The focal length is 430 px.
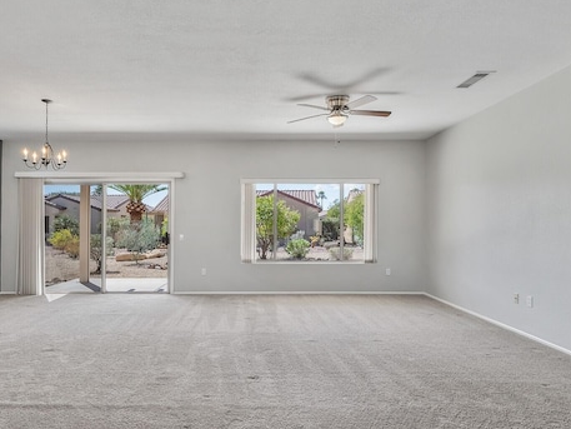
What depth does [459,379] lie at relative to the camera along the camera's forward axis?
11.3 feet

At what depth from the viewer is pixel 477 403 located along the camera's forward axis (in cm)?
299

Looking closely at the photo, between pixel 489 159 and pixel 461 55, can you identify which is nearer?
pixel 461 55

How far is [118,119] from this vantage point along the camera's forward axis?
228 inches

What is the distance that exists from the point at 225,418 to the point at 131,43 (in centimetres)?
287

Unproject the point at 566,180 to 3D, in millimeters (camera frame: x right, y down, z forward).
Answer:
(2649, -316, 4327)

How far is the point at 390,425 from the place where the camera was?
2.60 m

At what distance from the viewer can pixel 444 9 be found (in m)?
3.04

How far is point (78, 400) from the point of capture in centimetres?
278

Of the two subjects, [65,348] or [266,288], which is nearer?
[65,348]

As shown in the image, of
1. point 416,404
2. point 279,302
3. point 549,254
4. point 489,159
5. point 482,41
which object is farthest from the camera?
point 279,302

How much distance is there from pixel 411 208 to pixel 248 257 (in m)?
2.97

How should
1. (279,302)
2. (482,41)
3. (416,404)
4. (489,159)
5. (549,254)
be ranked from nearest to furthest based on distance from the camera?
(416,404) < (482,41) < (549,254) < (489,159) < (279,302)

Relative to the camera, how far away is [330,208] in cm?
773

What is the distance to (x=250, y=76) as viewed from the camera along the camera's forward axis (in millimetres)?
4227

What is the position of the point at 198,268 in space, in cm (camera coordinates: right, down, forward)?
(-152, 93, 732)

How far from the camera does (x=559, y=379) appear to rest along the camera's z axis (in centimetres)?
351

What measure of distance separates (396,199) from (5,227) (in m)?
6.80

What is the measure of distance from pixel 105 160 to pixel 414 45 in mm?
5476

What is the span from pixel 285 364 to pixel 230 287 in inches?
150

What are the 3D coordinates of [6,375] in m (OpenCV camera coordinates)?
(-2.19, 1.27, 3.19)

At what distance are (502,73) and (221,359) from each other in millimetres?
3788

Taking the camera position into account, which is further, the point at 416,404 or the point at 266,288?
the point at 266,288
